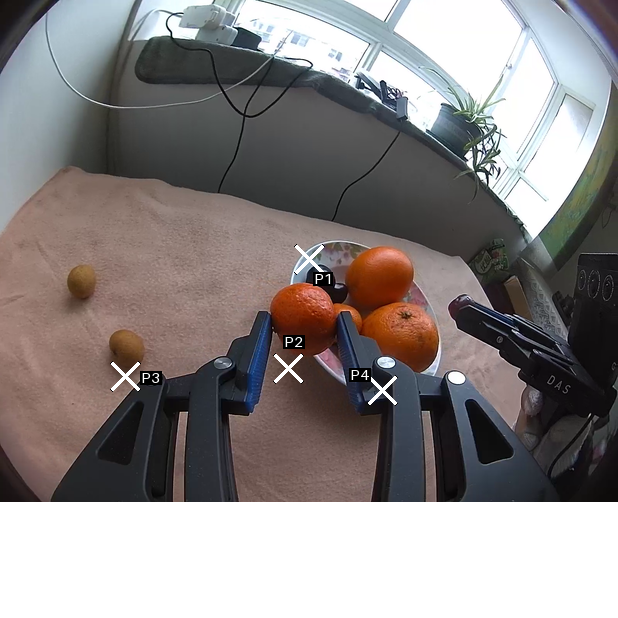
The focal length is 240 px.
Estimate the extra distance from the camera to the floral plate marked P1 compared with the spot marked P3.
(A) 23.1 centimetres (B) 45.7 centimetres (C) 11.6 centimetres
C

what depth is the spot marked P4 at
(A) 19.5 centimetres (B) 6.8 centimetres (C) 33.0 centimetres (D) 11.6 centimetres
B

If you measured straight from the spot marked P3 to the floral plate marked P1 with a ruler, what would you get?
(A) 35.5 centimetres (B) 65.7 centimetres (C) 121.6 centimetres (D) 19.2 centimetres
D

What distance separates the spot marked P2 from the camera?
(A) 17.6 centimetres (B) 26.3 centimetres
A

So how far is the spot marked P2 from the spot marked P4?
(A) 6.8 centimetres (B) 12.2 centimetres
B

